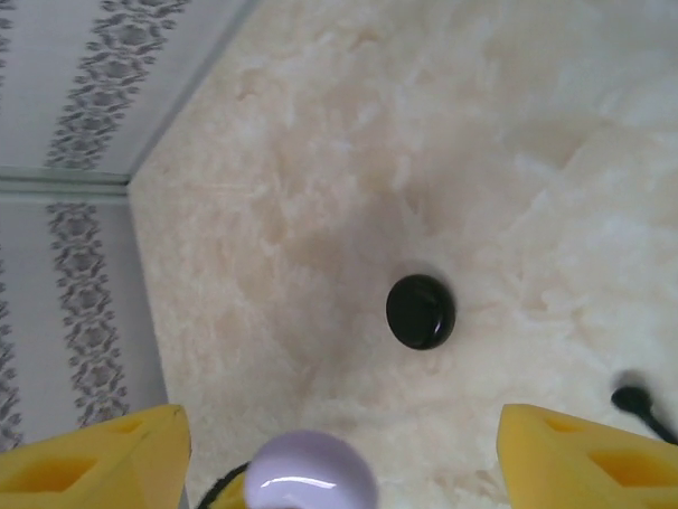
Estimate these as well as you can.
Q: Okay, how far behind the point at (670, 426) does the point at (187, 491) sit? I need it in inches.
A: 16.3 in.
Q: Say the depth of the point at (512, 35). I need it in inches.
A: 9.5 in.
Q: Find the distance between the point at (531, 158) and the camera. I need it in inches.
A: 9.4 in.
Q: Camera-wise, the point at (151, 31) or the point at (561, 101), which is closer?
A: The point at (561, 101).
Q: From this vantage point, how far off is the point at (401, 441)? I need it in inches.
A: 12.5 in.
